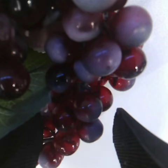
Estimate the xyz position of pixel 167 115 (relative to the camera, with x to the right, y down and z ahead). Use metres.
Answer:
(0.088, 0.033, 0.186)

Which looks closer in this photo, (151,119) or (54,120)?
(54,120)

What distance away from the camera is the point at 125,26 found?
0.075 m

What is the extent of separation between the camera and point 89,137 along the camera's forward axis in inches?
4.65

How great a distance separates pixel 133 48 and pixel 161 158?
50 mm

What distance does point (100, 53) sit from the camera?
7.7 centimetres

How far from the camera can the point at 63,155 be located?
132 millimetres

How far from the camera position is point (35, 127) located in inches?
3.89

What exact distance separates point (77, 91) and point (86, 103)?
0.43 inches

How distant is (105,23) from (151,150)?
5.7 centimetres

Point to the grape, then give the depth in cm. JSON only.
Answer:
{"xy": [82, 70], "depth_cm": 9.9}

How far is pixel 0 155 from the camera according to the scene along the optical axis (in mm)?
69

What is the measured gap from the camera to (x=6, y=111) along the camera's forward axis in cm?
10.1

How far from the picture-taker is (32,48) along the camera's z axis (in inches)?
4.76

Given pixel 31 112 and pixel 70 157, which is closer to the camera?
pixel 31 112

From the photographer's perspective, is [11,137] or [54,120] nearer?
[11,137]

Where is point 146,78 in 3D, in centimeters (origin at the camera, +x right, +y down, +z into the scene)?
(5.6, -0.5, 15.8)
